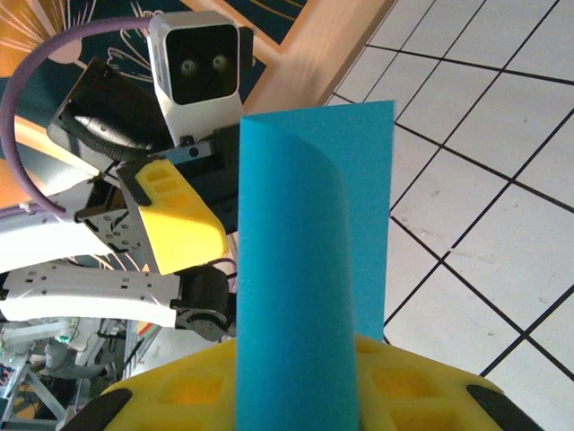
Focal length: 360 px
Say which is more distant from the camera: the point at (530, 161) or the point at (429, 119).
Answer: The point at (429, 119)
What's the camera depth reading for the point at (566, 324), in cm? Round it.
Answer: 26 centimeters
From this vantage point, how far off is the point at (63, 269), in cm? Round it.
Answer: 38 centimeters
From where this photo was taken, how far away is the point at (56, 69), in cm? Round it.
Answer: 58 centimeters
